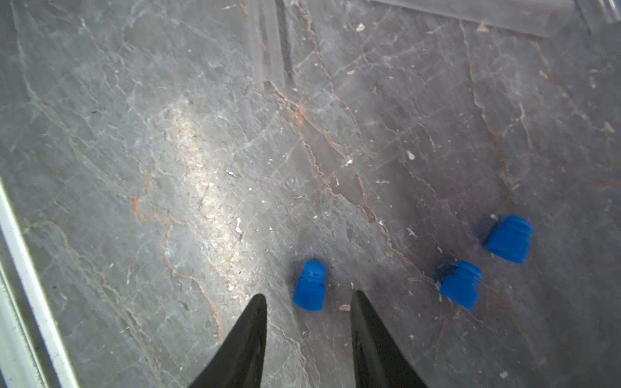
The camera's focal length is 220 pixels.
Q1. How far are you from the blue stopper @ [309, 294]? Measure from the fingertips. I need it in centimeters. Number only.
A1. 2

